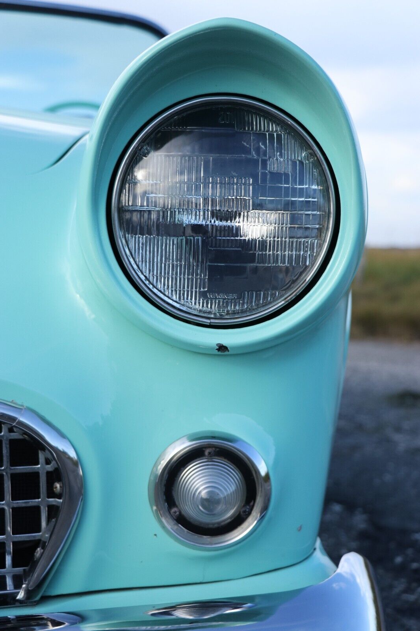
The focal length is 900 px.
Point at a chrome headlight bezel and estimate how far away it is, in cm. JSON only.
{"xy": [131, 261], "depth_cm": 70.2}
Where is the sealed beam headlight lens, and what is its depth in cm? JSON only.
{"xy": [223, 211], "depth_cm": 70.8}
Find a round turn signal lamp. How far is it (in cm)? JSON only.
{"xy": [210, 491], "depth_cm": 70.4}
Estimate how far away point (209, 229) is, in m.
0.71
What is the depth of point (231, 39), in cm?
67.8
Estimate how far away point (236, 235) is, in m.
0.71
